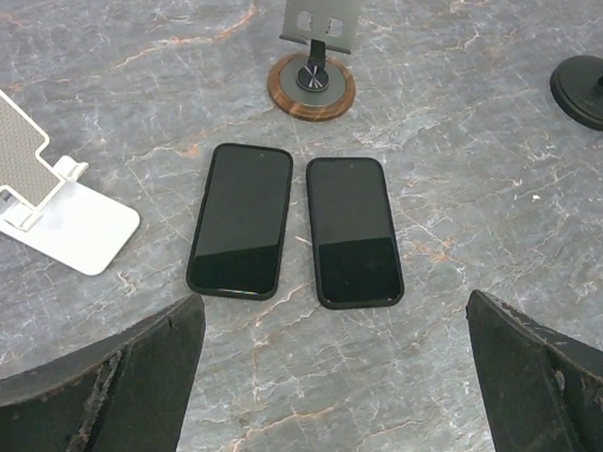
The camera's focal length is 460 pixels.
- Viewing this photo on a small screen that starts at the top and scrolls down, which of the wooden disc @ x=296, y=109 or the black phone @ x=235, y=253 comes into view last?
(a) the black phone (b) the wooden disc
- a
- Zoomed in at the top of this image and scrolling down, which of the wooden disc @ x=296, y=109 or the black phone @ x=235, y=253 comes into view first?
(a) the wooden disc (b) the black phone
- a
